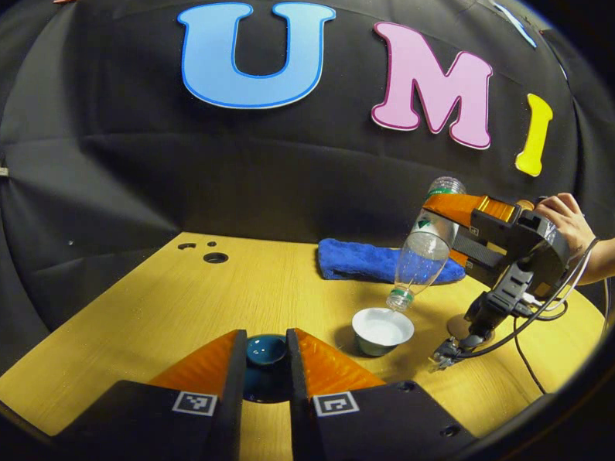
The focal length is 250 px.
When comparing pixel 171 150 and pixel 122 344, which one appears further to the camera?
pixel 171 150

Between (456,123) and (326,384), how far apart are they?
0.627 meters

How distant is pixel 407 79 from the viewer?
1.368 ft

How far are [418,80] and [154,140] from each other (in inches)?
23.95

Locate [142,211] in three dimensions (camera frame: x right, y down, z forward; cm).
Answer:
(-42.5, -5.3, 55.0)

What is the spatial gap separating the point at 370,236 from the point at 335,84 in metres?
0.420

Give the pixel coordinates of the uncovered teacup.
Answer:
[381, 329]

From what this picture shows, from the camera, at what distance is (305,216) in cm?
60.2

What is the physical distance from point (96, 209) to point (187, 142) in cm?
32.9

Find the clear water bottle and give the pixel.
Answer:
[421, 254]

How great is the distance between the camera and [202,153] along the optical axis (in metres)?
0.480

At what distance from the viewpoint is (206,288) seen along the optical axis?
1.308ft

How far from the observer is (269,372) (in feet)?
0.352

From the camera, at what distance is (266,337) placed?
13.1 cm

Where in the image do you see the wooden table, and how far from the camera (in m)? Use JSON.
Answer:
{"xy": [199, 299], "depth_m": 0.359}

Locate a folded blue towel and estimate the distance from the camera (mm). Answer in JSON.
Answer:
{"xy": [370, 260], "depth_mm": 554}

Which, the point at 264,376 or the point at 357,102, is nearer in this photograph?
the point at 264,376

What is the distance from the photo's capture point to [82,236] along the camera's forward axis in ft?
1.576

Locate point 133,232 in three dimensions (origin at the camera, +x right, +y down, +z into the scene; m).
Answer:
(-0.471, 0.011, 0.566)

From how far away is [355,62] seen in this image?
0.400m

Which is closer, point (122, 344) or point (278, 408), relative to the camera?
point (278, 408)

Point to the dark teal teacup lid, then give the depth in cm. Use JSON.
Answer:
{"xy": [264, 353], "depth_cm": 11.8}
